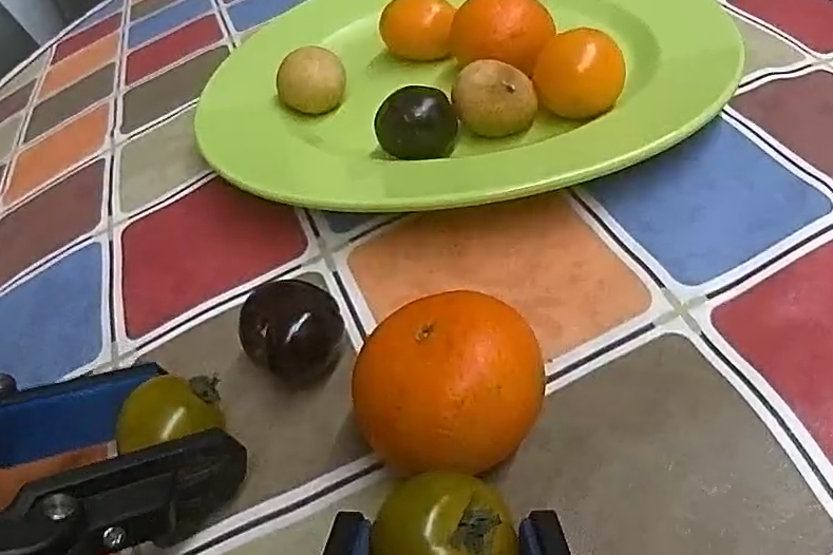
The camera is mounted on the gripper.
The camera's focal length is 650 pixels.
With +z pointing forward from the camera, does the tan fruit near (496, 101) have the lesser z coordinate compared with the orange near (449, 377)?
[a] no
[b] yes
[a]

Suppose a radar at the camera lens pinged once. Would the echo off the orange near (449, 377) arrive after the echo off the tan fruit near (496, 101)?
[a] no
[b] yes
[a]

